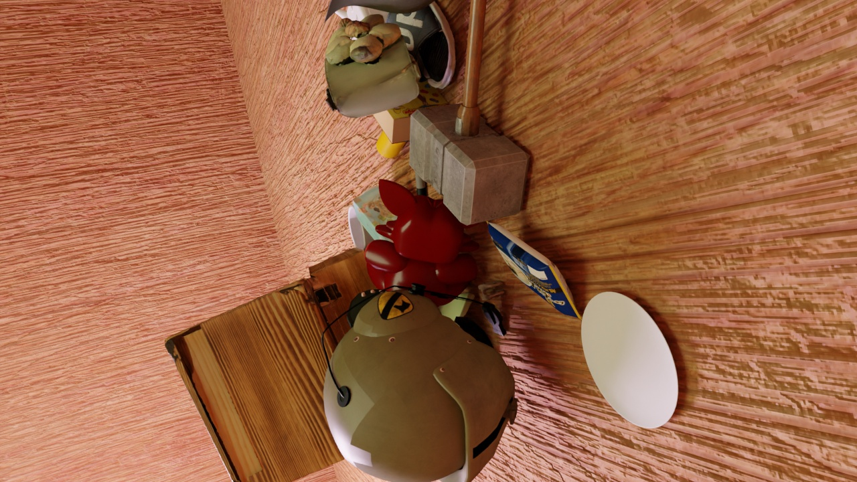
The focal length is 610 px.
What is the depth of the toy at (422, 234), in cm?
85.1
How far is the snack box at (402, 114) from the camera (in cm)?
88.0
